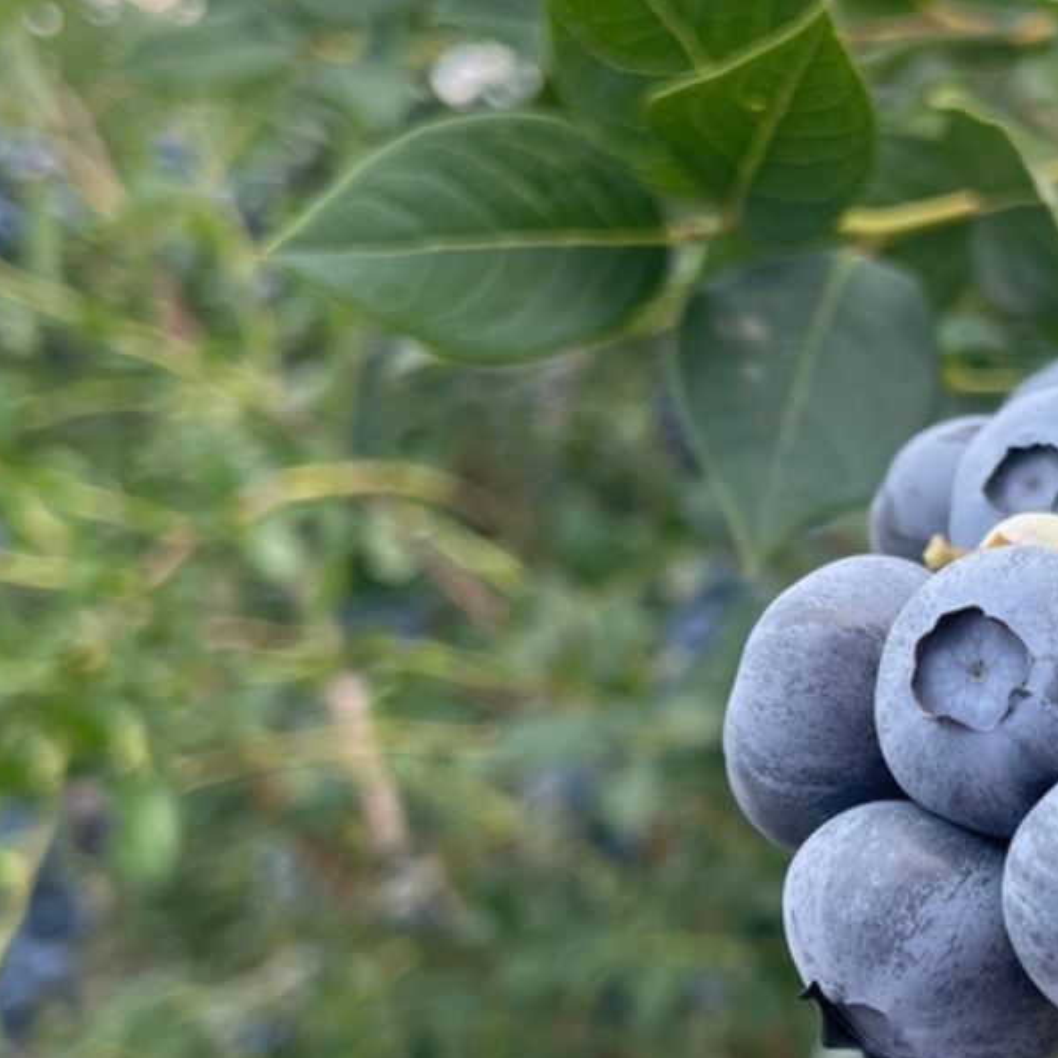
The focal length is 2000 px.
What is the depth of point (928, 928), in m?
0.110
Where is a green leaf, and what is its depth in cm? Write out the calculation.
Location: (488, 237)
Edge pixels: (271, 246), (670, 241)
Size in the image = √((670 - 271)² + (246 - 241)²) = 399 px
True size ≈ 3.3 cm
Depth = focal length · true size / size in the image = 2000 · 3.3 / 399 = 16.5 cm
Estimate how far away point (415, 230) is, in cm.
16.3
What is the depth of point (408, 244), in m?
0.163
